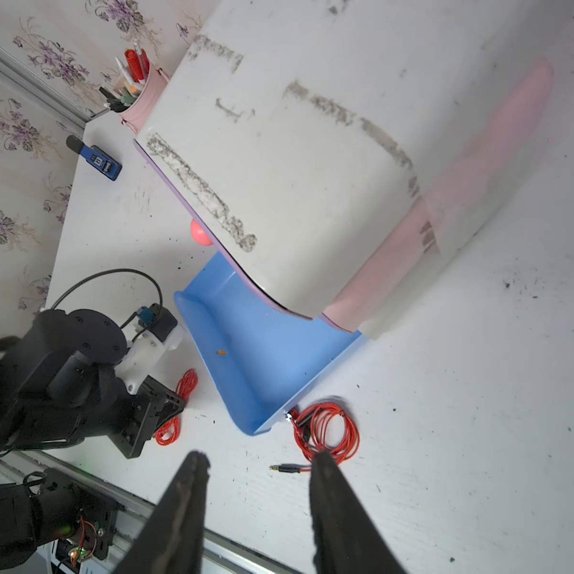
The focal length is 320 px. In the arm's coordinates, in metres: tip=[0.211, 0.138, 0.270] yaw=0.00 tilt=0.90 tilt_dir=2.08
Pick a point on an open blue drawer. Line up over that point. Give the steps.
Open blue drawer: at (251, 357)
Going straight down, the gripper lands at: (394, 414)
Error right in the image ≈ -0.161 m
Error up in the image ≈ 0.056 m
Image right, in the arm's axes = (cos(yaw), sin(yaw)) = (cos(0.00), sin(0.00)) = (1.000, 0.000)
Image up, in the arm's axes = (-sin(yaw), cos(yaw)) = (0.000, 1.000)
Move = error right × image right + error up × image up = -0.161 × (1.000, 0.000) + 0.056 × (0.000, 1.000) = (-0.161, 0.056) m
Goal = tip + move = (0.211, 0.138) + (-0.161, 0.056) = (0.050, 0.194) m
Distance to move = √((-0.161)² + 0.056²) = 0.170 m
Lined up before moving (within 0.02 m)? 0.170 ≥ 0.02, so no
